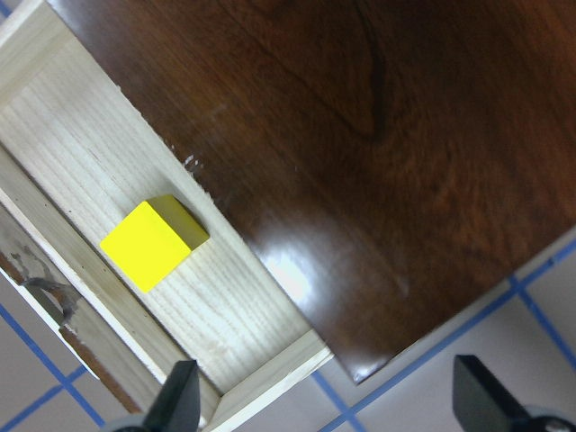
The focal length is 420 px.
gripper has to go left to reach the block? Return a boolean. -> True
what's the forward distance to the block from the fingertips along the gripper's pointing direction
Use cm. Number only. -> 14.0
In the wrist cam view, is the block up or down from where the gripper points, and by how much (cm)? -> 3.0 up
